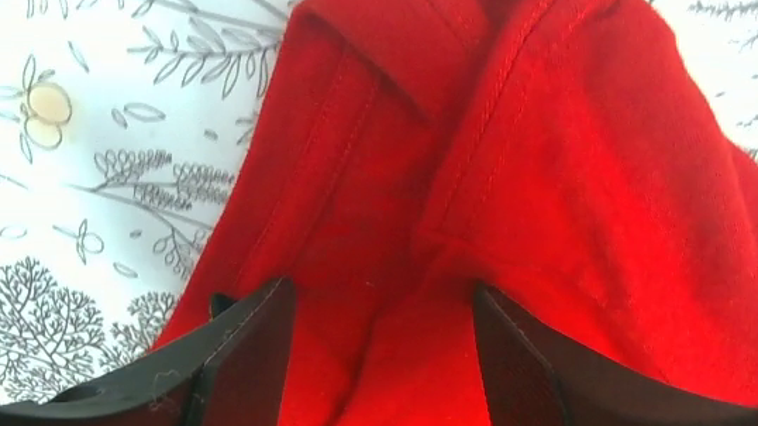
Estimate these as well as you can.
(1) How far in front of the tool tip does the red cloth at 486,114 sit along the tool axis, ignoring sideways offset?
a) 19mm
b) 33mm
Solution: a)
(2) How far must the arm move sideways so the gripper is aligned with the red cloth at 486,114?
a) 25mm to the left
b) 25mm to the right
Solution: b)
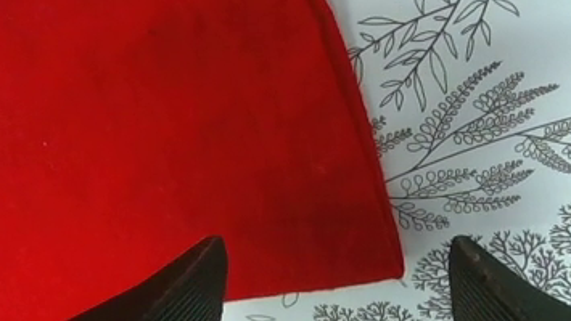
(3) How far in front of the tool tip does the red cloth at 89,76 sit along the tool axis, ignoring sideways offset?
a) 28mm
b) 53mm
c) 102mm
Solution: a)
(4) How far must the arm move sideways so the gripper is aligned with the red cloth at 89,76?
a) 57mm to the left
b) 57mm to the right
Solution: a)
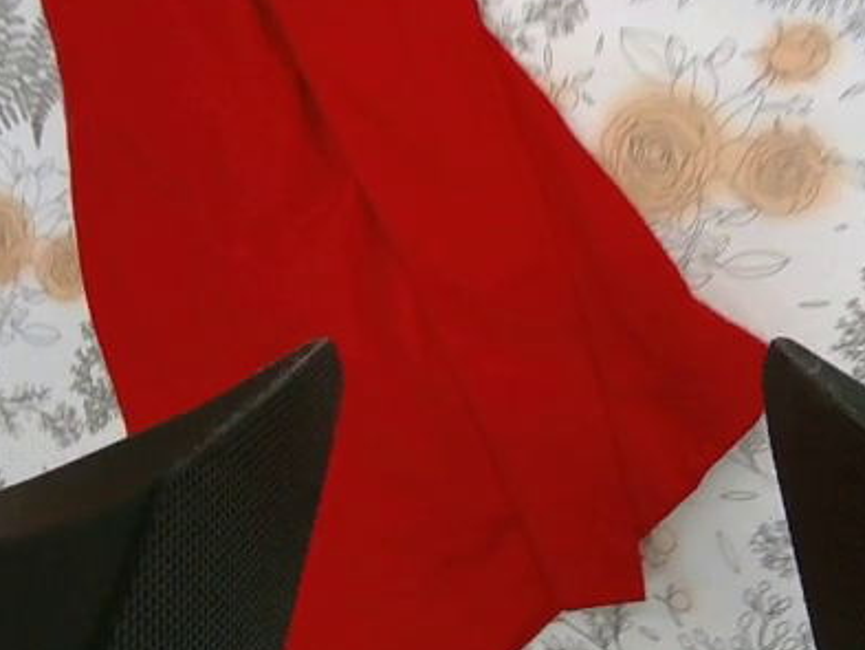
(5) How far in front of the tool tip does the red cloth at 315,155 sit along the tool axis, ignoring sideways offset?
a) 267mm
b) 147mm
Solution: b)
(6) How far must the arm move sideways so the gripper is aligned with the red cloth at 315,155?
a) 88mm to the left
b) 88mm to the right
Solution: a)
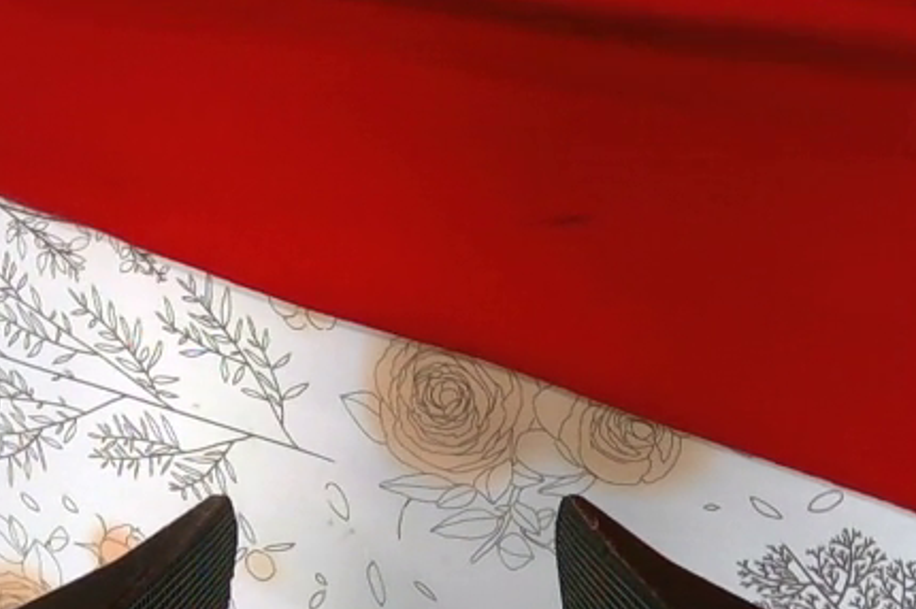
(7) How far in front of the tool tip does the red cloth at 721,162 sit along the tool axis, ignoring sideways offset?
a) 94mm
b) 61mm
Solution: b)
(8) How far must the arm move sideways so the gripper is aligned with the red cloth at 721,162?
a) 64mm to the left
b) 64mm to the right
Solution: b)
